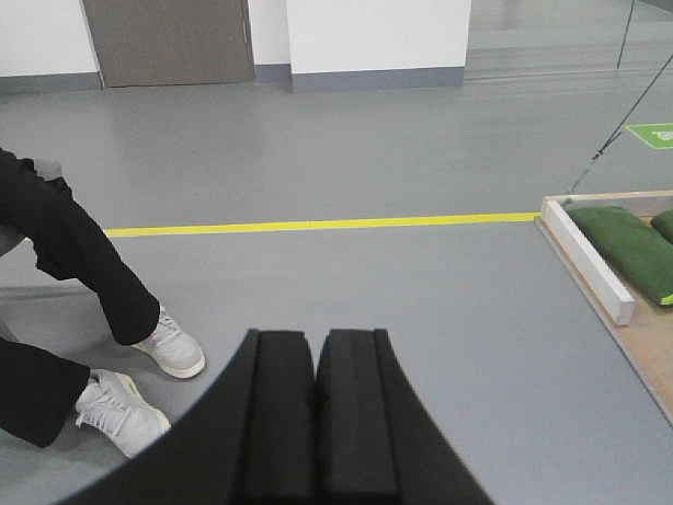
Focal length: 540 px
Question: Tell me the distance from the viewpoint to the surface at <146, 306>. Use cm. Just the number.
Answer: 123.4

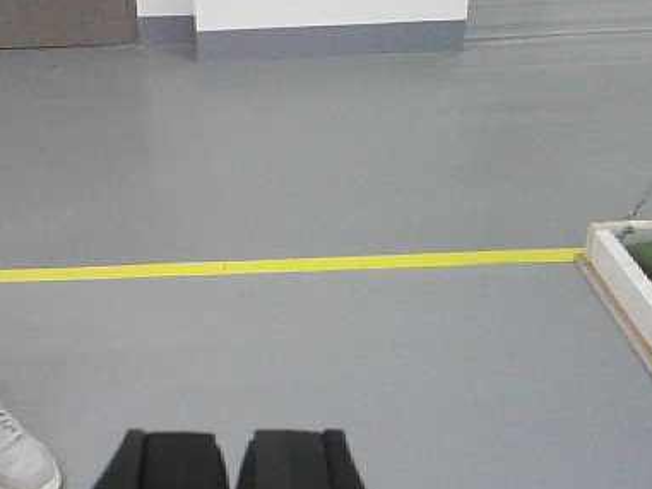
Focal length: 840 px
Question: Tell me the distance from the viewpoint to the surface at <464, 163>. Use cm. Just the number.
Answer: 231.2

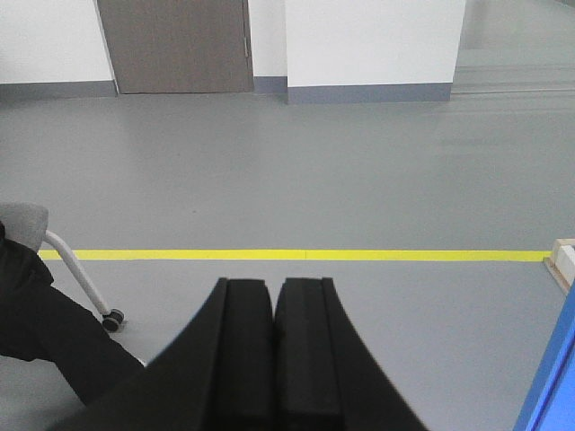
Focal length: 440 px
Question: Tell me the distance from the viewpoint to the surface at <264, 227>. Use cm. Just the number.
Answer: 167.2

